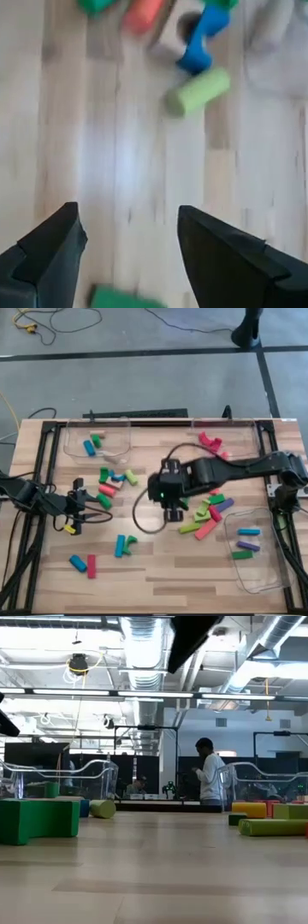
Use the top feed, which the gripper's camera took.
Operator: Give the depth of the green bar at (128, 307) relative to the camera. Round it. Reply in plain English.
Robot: Estimated at 0.30 m.
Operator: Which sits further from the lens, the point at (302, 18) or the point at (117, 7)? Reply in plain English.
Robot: The point at (302, 18) is further.
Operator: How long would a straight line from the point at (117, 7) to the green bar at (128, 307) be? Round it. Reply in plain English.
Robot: The distance is about 0.30 m.
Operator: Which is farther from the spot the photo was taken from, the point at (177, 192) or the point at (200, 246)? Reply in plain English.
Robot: The point at (177, 192) is deeper.
